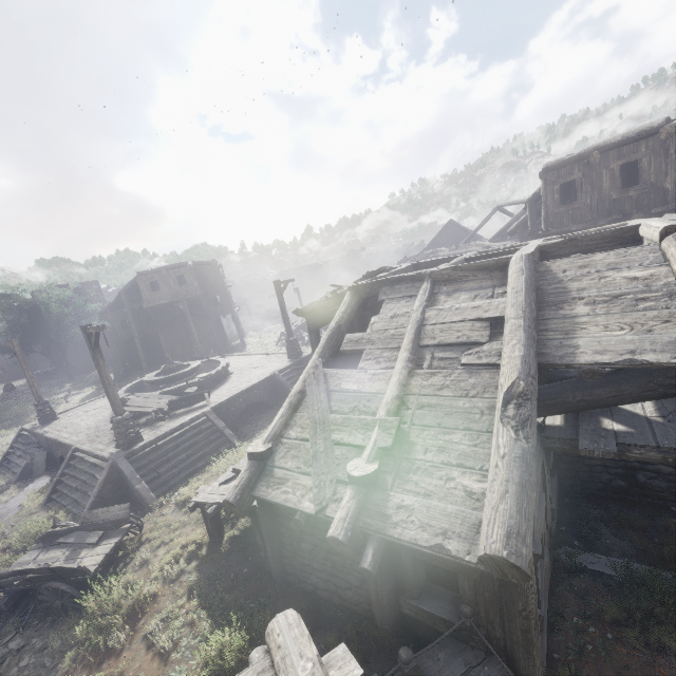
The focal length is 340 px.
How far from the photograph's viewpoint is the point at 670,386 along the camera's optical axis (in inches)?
194

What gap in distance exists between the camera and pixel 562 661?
5164 mm

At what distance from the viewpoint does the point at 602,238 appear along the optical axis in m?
8.50

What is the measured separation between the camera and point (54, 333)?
35.9m

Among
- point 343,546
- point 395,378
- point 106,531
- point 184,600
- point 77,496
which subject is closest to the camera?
point 343,546

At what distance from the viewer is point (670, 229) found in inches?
243

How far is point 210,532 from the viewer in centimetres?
920

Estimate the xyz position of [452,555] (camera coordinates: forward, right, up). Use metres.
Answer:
(4.21, 1.43, -2.70)

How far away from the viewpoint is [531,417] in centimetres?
482

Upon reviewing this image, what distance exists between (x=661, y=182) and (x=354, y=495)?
15822 millimetres

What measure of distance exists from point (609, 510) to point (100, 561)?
12.1 m

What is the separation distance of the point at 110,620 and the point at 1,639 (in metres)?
2.96

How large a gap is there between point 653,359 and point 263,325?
5324 cm

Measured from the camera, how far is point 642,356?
4895 mm

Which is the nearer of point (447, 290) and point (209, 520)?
point (447, 290)

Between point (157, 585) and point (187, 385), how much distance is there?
34.5ft

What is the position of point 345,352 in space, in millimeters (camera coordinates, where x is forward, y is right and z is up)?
(8422, 197, -355)

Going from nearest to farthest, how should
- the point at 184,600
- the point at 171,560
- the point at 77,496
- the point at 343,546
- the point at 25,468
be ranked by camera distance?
the point at 343,546
the point at 184,600
the point at 171,560
the point at 77,496
the point at 25,468

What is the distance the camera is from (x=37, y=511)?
1274 centimetres

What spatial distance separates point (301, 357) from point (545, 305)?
15.1m

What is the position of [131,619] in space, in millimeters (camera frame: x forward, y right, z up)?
(7445, -4549, -6201)

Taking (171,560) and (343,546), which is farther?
(171,560)
